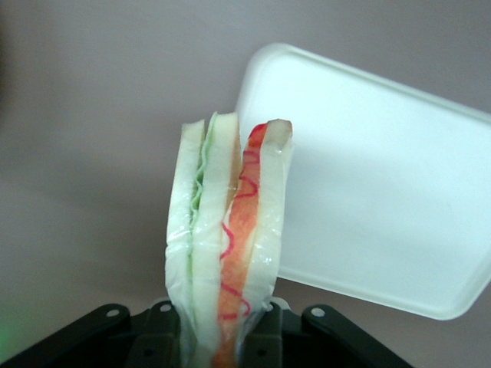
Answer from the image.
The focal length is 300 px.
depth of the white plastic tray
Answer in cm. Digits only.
36.0
